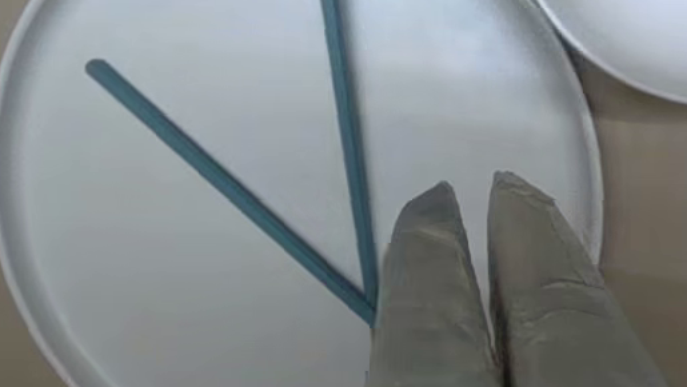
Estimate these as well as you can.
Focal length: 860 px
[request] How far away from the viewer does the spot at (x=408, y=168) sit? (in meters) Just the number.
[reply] 0.335
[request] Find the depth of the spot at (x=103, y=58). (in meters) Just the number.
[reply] 0.351
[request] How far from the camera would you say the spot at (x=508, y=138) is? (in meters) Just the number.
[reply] 0.323
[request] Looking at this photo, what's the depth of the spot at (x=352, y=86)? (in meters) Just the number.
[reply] 0.335
